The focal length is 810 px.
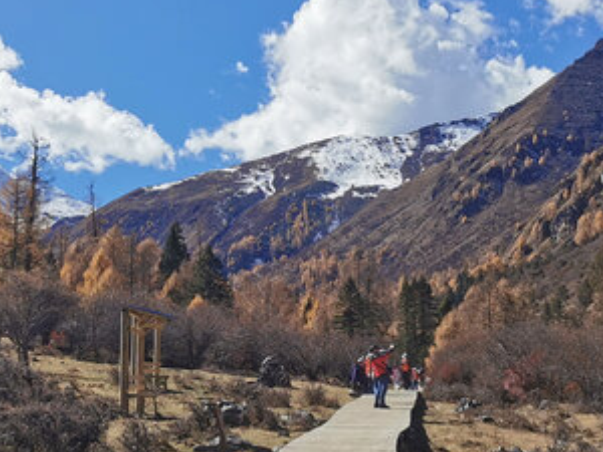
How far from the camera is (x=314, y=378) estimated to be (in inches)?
1522

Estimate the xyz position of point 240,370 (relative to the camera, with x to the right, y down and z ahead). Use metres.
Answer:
(-2.70, 6.18, 34.38)

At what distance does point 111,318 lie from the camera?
31.3m

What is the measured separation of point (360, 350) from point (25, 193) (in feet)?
70.2

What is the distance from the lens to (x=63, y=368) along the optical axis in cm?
2435

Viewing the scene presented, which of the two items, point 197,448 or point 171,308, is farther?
point 171,308

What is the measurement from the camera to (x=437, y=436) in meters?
19.7

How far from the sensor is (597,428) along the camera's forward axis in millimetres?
23249

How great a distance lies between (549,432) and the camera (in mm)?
21338

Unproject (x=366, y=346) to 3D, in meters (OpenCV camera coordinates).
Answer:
(3.28, 6.36, 43.39)

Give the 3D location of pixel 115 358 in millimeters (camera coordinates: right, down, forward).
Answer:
(-7180, 5106, 30331)

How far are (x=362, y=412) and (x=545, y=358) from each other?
51.1 feet

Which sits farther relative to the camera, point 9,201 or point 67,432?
point 9,201

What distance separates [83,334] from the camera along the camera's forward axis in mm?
30870

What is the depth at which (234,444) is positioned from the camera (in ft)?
46.6

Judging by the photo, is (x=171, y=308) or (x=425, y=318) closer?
(x=171, y=308)

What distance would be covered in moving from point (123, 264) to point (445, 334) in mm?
26066

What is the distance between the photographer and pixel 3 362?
14.1 m

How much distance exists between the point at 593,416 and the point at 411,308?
156 feet

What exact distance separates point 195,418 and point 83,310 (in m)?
17.2

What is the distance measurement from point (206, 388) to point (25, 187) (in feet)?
89.7

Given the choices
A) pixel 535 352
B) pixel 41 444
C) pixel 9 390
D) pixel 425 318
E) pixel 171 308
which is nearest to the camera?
pixel 41 444

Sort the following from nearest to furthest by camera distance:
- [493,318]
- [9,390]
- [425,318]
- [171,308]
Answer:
[9,390], [171,308], [493,318], [425,318]
